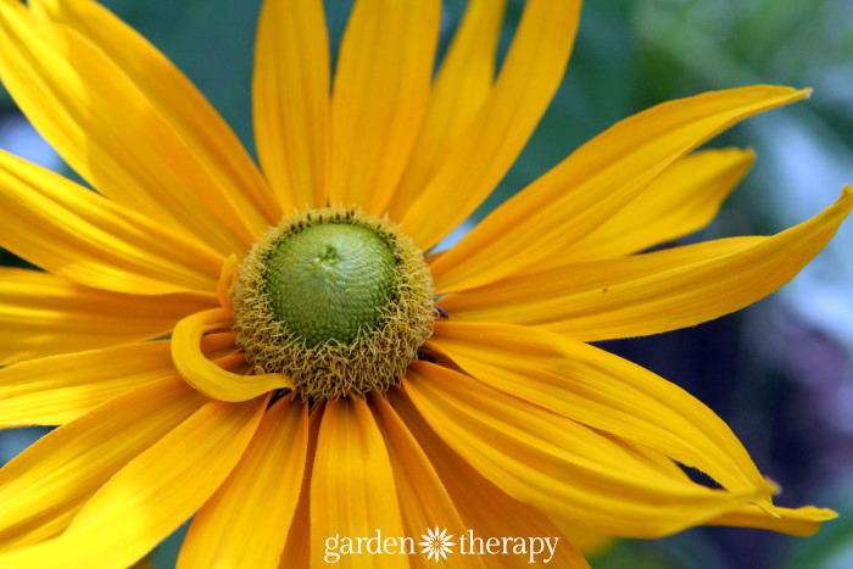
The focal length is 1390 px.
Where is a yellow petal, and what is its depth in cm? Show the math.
Pixel: (596, 185)
Edges: (439, 280), (804, 90)
Size in the image = √((804 - 439)² + (280 - 90)²) = 411 px
Physical size ≈ 4.6 cm
Distance from the camera = focal length × physical size / size in the image = 1390 × 4.6 / 411 = 15.6 cm
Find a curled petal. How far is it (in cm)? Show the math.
Pixel: (210, 369)
Edges: (174, 328), (257, 395)
Size in the image = √((257 - 174)² + (395 - 328)²) = 107 px
Physical size ≈ 1.1 cm
Distance from the camera = focal length × physical size / size in the image = 1390 × 1.1 / 107 = 14.3 cm
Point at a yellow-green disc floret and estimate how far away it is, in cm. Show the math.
Pixel: (333, 303)
Edges: (233, 299), (433, 306)
Size in the image = √((433 - 233)² + (306 - 299)²) = 200 px
Physical size ≈ 2.2 cm
Distance from the camera = focal length × physical size / size in the image = 1390 × 2.2 / 200 = 15.3 cm
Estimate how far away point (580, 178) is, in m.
0.156
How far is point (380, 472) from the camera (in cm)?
14.5
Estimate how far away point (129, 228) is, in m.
0.158
